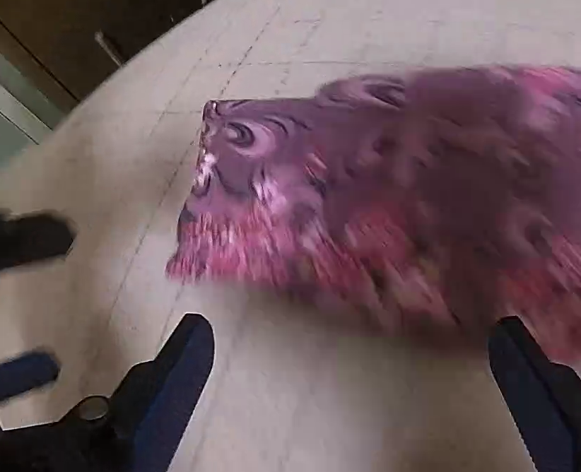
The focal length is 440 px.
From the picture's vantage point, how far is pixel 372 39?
0.21 metres

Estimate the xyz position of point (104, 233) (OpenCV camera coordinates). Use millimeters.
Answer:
(-103, 0, 227)

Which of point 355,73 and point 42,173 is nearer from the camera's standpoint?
point 355,73

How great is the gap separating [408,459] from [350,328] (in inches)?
2.09

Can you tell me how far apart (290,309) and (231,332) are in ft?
0.09

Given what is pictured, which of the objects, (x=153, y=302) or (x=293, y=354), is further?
(x=153, y=302)

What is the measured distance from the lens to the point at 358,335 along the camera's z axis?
0.16 metres

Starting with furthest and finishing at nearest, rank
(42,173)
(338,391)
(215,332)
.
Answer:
1. (42,173)
2. (215,332)
3. (338,391)

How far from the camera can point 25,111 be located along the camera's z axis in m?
0.65

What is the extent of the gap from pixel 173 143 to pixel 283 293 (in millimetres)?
113

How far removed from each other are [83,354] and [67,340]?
16mm

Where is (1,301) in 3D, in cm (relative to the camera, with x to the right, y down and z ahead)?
(-19.7, 4.7, 24.7)

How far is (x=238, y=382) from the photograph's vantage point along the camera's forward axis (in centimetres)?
16.7

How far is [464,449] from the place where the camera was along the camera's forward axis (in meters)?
0.13

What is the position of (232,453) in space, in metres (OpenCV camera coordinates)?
(-0.025, 0.085, 0.156)

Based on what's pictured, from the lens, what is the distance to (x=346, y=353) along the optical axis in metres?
0.16

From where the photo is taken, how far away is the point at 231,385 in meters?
0.17

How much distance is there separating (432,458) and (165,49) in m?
0.29

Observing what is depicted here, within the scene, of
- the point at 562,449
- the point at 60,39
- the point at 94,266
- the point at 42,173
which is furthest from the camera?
the point at 60,39

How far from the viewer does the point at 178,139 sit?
23.3 cm

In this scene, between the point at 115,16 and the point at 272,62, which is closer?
the point at 272,62

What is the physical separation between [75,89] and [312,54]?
0.57 metres

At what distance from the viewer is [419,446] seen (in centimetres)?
13.3
